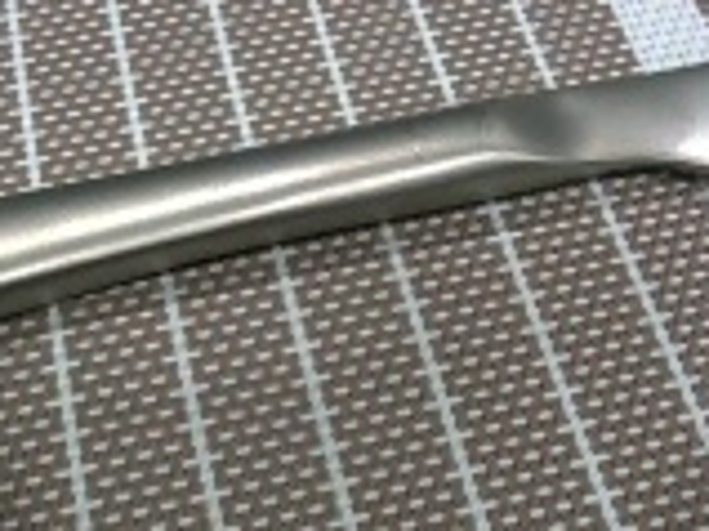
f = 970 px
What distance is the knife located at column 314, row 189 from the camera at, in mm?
109 mm.
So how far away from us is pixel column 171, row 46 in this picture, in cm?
12.6 cm.
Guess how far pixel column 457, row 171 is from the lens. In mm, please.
112 mm.
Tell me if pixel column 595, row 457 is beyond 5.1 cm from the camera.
Yes.
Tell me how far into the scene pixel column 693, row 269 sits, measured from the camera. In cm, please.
11.1 cm.
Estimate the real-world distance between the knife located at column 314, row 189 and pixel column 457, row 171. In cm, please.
1.6 cm.
